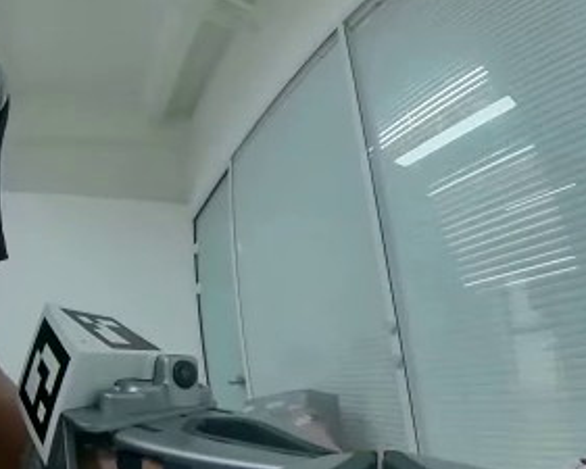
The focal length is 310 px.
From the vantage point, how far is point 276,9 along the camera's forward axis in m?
1.84

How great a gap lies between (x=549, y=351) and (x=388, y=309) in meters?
0.45

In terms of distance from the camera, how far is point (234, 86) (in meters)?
2.20

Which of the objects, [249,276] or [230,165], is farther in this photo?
[230,165]

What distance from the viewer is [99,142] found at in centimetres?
283.6

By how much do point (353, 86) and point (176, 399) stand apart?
1157 mm

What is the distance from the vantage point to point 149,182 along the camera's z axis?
2.85 meters

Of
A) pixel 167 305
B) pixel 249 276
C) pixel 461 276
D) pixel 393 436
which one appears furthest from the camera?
pixel 167 305

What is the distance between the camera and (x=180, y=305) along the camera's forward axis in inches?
98.18

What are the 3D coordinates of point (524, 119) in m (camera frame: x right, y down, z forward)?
(0.501, -0.286, 0.586)

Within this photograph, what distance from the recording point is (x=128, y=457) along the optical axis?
0.399 ft

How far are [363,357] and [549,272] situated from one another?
597 mm

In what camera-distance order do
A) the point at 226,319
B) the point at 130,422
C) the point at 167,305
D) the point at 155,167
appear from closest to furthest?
the point at 130,422 < the point at 226,319 < the point at 167,305 < the point at 155,167

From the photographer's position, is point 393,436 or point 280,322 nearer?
point 393,436

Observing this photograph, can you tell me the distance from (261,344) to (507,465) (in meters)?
1.19

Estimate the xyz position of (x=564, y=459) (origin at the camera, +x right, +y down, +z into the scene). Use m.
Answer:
(0.537, 0.453, 0.380)

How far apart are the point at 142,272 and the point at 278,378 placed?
166.4 cm

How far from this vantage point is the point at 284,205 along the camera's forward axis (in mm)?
1414

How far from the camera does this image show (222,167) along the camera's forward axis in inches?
83.89

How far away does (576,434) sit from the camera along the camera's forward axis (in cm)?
37.5

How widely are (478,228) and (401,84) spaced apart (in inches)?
21.36

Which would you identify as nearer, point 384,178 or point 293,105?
point 384,178

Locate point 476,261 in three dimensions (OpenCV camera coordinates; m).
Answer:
(0.422, 0.053, 0.648)
